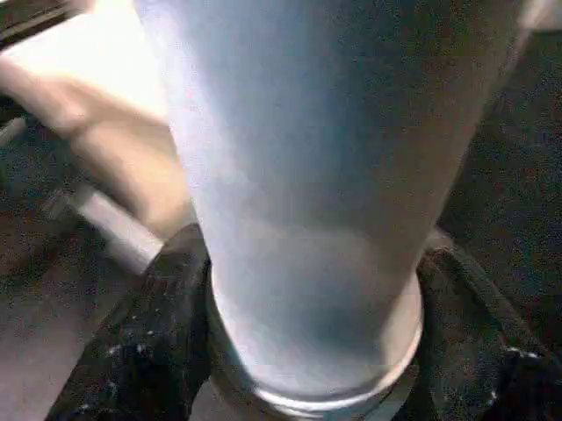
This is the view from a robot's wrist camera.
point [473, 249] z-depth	177 mm
